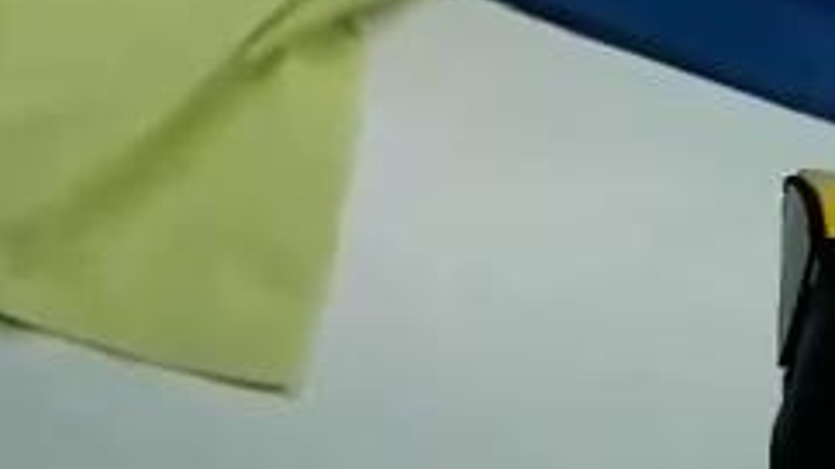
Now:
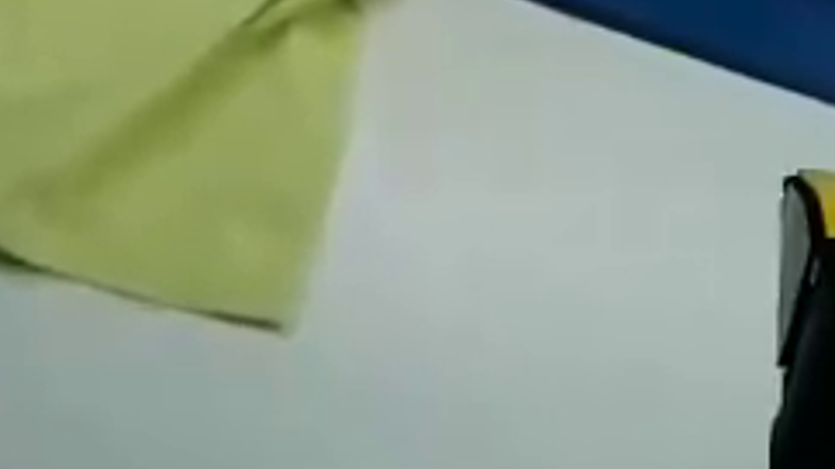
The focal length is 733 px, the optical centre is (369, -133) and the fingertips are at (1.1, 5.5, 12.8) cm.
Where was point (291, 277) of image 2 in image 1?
[294, 336]
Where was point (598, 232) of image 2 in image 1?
[613, 275]
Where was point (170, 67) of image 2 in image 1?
[161, 98]
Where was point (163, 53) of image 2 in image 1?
[149, 82]
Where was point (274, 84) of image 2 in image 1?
[270, 115]
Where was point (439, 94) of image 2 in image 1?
[447, 127]
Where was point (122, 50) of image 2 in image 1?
[104, 77]
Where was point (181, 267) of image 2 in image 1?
[174, 323]
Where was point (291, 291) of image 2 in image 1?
[294, 351]
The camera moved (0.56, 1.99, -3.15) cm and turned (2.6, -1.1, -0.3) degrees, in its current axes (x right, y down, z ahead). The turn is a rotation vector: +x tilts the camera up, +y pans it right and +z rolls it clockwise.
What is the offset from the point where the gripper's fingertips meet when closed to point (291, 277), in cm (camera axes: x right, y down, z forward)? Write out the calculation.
Match in image 1: (294, 336)
Lens distortion: too large to triangulate
Estimated depth ≈ 25.5 cm
Right of the camera ≈ -3.1 cm
Down from the camera ≈ 16.1 cm
From the fingertips = (right, down, depth) − fingertips = (-3.1, 16.1, 25.5) − (1.1, 5.5, 12.8) = (-4.2, 10.6, 12.7) cm
Would the fingertips close on that exact spot? no
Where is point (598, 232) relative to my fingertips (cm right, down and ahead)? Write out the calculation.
Match in image 1: (613, 275)
Lens distortion: too large to triangulate
Estimated depth ≈ 26.1 cm
Right of the camera ≈ 9.3 cm
Down from the camera ≈ 14.9 cm
From the fingertips = (right, down, depth) − fingertips = (9.3, 14.9, 26.1) − (1.1, 5.5, 12.8) = (8.2, 9.4, 13.3) cm
Would the fingertips close on that exact spot? no
